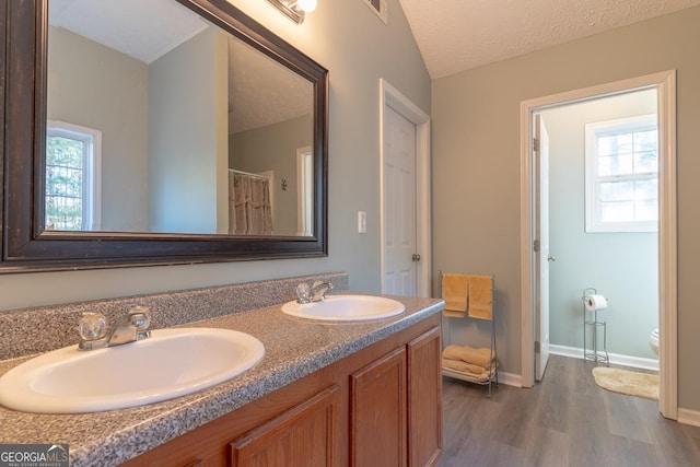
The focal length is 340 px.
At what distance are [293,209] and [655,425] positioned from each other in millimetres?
2348

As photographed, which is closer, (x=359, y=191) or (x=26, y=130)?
(x=26, y=130)

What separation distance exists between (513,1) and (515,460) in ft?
8.60

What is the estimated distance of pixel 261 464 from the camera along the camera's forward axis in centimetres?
63

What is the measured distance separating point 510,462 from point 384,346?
1.14 meters

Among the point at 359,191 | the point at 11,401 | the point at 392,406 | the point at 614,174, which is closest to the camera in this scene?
the point at 11,401

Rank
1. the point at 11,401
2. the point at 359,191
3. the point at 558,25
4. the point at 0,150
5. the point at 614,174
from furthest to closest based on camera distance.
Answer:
the point at 614,174, the point at 558,25, the point at 359,191, the point at 0,150, the point at 11,401

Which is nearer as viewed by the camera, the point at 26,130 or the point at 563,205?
the point at 26,130

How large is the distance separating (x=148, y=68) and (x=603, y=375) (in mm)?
3433

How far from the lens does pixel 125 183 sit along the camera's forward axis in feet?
2.99

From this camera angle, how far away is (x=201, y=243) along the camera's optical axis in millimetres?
1064

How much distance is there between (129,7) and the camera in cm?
93

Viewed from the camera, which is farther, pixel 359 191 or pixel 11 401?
pixel 359 191

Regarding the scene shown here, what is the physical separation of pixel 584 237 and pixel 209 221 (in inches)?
130

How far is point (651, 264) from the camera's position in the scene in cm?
286

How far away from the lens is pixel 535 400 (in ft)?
7.31

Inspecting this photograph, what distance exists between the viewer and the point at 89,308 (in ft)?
2.55

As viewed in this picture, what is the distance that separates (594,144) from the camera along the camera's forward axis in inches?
123

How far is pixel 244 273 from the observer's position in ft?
3.99

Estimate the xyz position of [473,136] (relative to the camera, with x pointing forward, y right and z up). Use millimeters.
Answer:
(2637, 955, 756)

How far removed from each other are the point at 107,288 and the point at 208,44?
2.71ft

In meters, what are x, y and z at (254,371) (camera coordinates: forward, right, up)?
(0.63, -0.18, -0.25)

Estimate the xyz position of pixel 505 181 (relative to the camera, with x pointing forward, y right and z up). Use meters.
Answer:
(2.49, 1.14, 0.39)
